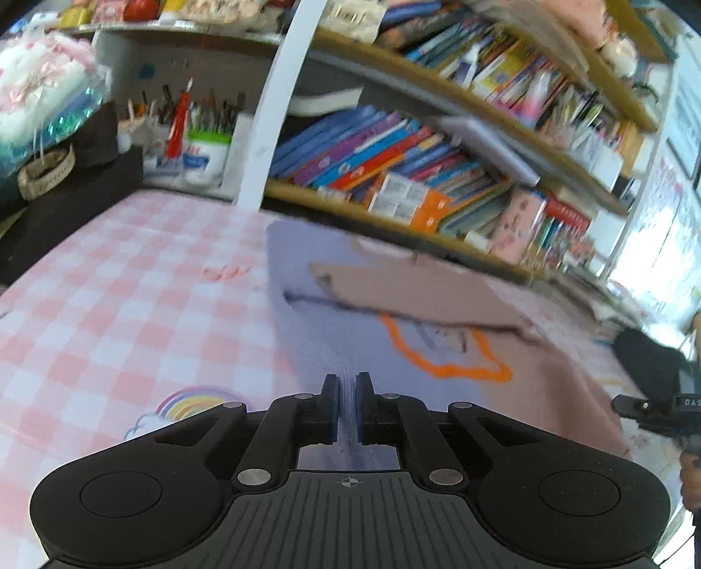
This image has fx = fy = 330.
Prompt: Could you estimate how far the point at (207, 96) is from the camera?
Response: That's 55 centimetres.

Prompt: Please tell me the depth of the point at (532, 272) as seen from the camera.
Response: Roughly 71 centimetres from the viewpoint.

Prompt: Compute the depth of the point at (426, 236) in camera coordinates.
Response: Roughly 61 centimetres from the viewpoint.

